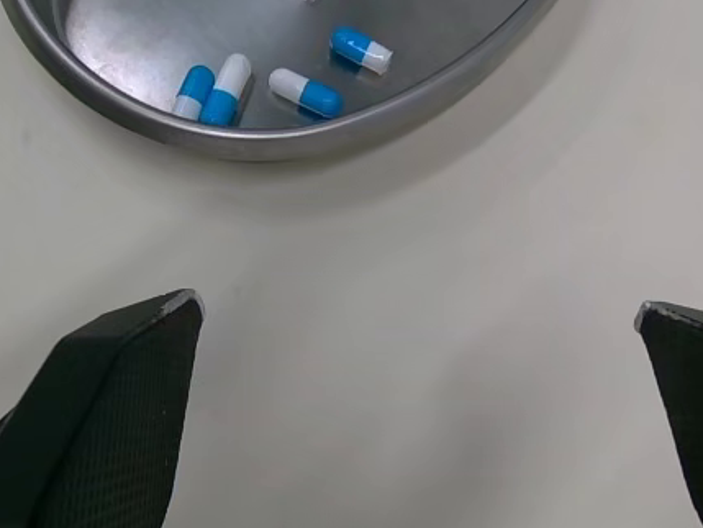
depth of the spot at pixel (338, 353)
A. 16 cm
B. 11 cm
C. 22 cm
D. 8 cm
A
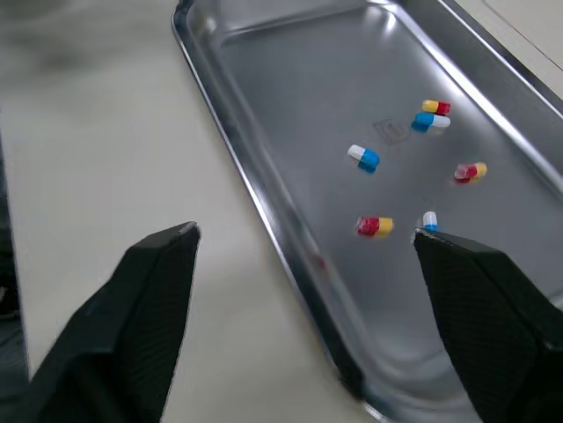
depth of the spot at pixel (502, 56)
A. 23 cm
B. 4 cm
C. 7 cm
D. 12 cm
A
